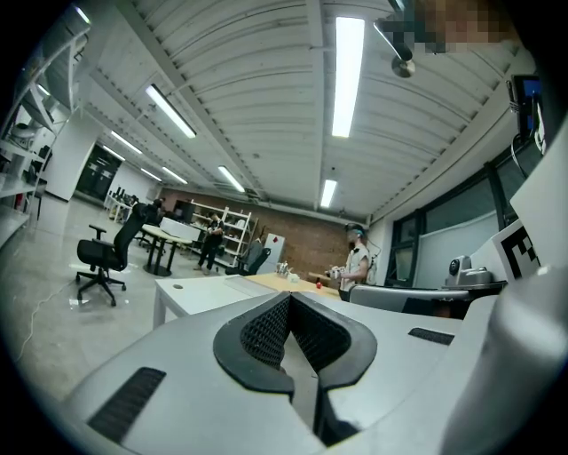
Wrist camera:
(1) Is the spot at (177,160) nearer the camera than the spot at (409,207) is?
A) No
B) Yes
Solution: A) No
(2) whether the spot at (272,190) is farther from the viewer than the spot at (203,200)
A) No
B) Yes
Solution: A) No
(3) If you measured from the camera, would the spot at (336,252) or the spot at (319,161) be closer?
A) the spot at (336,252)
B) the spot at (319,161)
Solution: B) the spot at (319,161)
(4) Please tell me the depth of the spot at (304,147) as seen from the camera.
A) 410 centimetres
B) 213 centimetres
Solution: B) 213 centimetres
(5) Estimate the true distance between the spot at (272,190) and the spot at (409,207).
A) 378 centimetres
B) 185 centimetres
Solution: A) 378 centimetres
